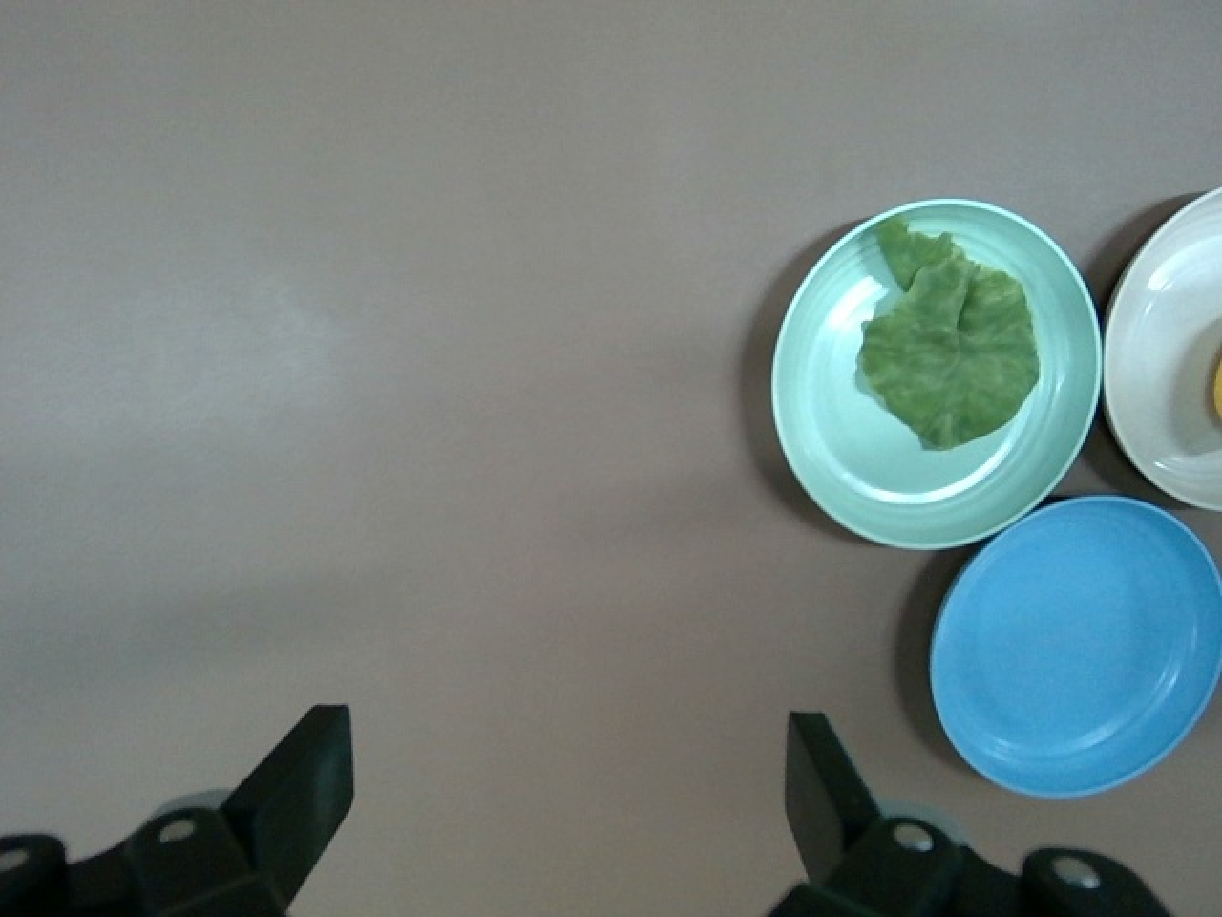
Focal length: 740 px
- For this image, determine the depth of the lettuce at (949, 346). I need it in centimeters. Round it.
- 42 centimetres
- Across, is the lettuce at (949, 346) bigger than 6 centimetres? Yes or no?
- yes
